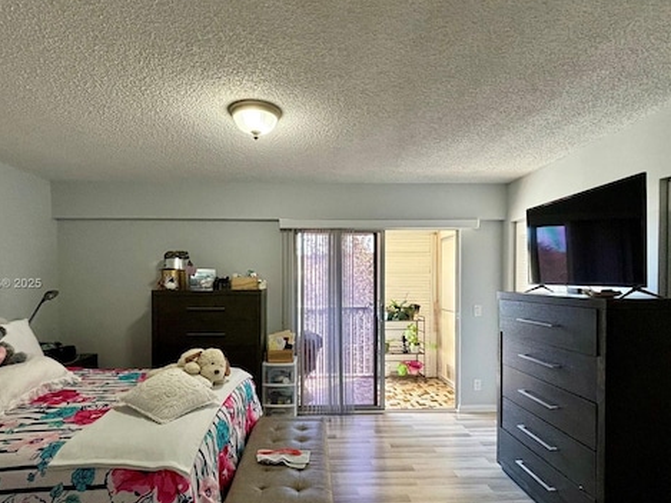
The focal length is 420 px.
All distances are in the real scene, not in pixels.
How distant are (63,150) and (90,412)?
6.90 ft

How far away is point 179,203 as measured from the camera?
4099mm

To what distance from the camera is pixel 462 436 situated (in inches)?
142

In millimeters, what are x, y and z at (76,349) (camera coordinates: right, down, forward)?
(-2543, 966, 3895)

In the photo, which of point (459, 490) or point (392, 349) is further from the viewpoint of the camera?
point (392, 349)

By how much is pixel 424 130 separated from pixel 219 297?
7.24 ft

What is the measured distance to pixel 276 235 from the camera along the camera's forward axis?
4218 millimetres

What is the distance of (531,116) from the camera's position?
2599 millimetres

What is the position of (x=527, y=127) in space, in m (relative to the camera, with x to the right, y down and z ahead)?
(1.22, -0.78, 2.79)

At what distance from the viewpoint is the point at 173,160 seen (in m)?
3.37

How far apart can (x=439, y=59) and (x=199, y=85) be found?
114 cm

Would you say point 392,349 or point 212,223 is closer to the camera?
point 212,223

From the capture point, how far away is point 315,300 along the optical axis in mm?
4193

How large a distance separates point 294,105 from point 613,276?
206 cm

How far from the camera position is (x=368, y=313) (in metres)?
4.26

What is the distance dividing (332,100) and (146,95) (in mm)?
969

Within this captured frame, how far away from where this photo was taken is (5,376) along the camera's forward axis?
1973mm

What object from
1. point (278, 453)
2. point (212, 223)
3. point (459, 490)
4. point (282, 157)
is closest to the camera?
point (278, 453)

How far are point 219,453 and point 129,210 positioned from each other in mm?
2979

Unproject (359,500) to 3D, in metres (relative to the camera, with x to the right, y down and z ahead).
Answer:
(0.15, 1.56, 2.48)

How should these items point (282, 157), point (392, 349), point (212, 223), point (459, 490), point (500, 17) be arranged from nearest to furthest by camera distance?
1. point (500, 17)
2. point (459, 490)
3. point (282, 157)
4. point (212, 223)
5. point (392, 349)

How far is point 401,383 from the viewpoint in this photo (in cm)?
554
